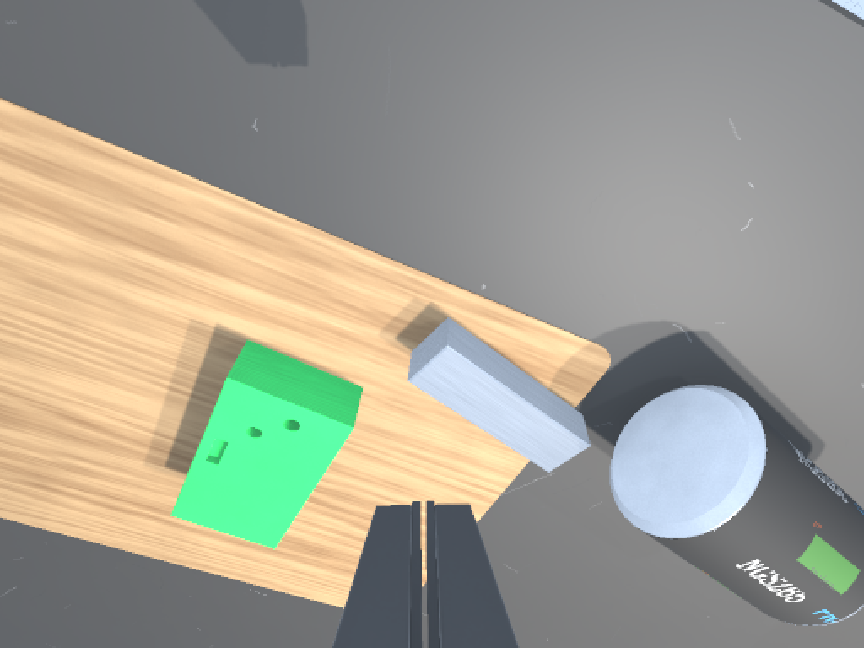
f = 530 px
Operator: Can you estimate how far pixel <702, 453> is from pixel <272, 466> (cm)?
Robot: 20.1 cm
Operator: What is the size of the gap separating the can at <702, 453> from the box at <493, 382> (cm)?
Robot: 1.5 cm
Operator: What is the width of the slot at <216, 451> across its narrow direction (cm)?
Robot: 0.7 cm
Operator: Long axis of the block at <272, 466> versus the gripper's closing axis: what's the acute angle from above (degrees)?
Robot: 62 degrees
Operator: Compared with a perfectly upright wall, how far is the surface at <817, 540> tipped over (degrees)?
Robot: 54 degrees
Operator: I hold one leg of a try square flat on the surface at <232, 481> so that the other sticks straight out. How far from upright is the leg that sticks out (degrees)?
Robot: 0 degrees
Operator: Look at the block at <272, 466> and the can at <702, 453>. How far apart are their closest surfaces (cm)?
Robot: 12.6 cm
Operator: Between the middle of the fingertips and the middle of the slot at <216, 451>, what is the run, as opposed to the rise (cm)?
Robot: 15.7 cm
